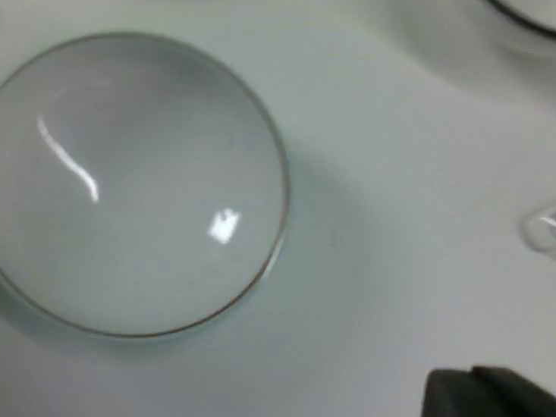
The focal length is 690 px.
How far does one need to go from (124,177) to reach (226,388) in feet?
0.35

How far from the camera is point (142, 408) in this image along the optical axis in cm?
29.2

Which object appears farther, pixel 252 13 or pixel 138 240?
pixel 252 13

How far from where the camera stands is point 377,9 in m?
0.36

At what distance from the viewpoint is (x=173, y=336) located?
29.2 cm

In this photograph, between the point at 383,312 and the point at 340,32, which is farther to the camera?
the point at 340,32

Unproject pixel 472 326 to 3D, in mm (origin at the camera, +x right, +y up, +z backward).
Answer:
(90, -55, -328)

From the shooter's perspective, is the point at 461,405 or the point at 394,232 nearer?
the point at 461,405

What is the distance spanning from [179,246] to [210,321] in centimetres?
3.8

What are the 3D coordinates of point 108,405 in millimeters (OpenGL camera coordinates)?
(-73, -85, -290)

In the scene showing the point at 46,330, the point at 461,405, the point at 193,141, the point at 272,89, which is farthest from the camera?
the point at 272,89

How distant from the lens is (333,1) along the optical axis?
355 mm

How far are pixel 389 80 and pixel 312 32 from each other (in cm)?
4.5

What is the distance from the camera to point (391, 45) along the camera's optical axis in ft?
1.17

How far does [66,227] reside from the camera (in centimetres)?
29.6

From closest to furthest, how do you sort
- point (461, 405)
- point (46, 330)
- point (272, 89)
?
point (461, 405), point (46, 330), point (272, 89)

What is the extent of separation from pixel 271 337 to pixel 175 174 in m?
0.09

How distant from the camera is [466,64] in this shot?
1.180ft

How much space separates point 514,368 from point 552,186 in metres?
0.09

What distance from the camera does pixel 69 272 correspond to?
0.944 feet

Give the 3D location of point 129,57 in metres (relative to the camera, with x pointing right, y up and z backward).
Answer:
(-0.064, 0.065, -0.297)

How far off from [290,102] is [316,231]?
0.212 ft

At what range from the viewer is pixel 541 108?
1.185 feet
